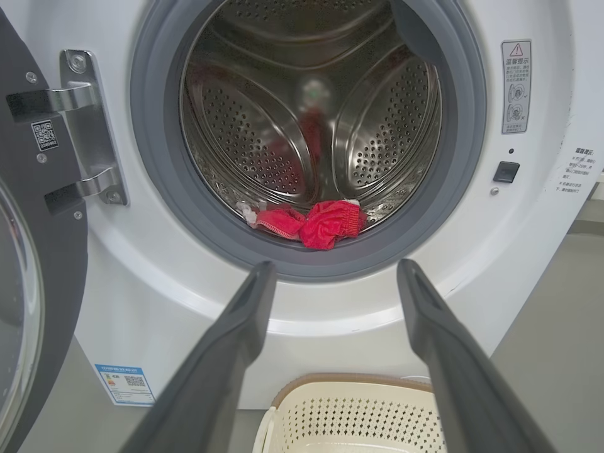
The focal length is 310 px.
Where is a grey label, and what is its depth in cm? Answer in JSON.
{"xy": [515, 49], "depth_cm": 26.2}
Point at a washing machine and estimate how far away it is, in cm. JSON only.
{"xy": [138, 115], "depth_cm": 27.4}
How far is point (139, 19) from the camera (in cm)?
23.6
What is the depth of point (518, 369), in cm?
69.7
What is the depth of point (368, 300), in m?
0.416
